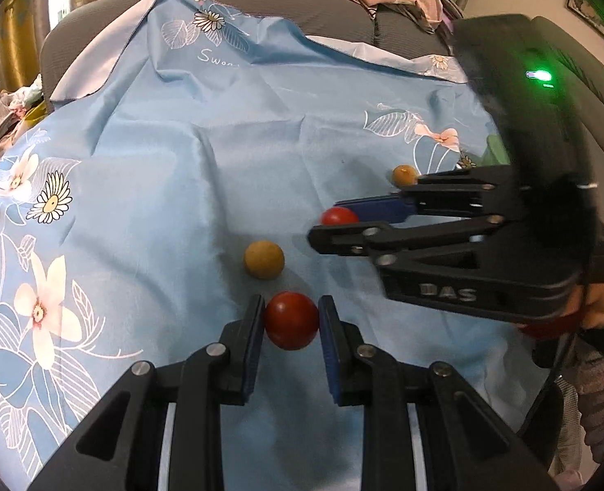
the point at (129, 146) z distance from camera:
18.9 centimetres
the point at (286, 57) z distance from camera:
39.4 centimetres
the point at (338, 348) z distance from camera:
8.2 centimetres
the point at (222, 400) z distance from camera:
6.5 centimetres
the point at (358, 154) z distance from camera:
26.5 centimetres
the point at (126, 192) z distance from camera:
17.1 centimetres
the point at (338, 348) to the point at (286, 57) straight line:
51.3 centimetres
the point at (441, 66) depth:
45.6 centimetres
